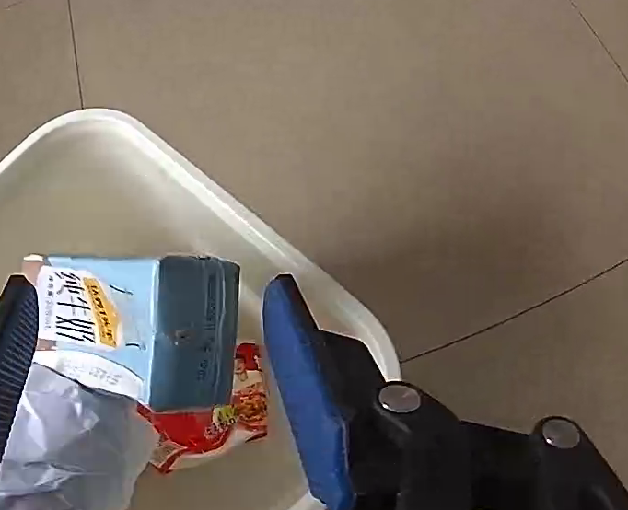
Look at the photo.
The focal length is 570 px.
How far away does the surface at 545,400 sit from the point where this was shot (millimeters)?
Approx. 466 millimeters
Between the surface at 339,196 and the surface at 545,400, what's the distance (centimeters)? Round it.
Approx. 27 centimeters
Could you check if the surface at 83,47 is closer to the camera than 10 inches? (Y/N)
N
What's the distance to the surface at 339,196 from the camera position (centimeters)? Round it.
Approx. 54 centimeters
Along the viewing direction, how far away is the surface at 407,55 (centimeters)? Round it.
Approx. 59 centimeters
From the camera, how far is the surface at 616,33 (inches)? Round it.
Approx. 23 inches
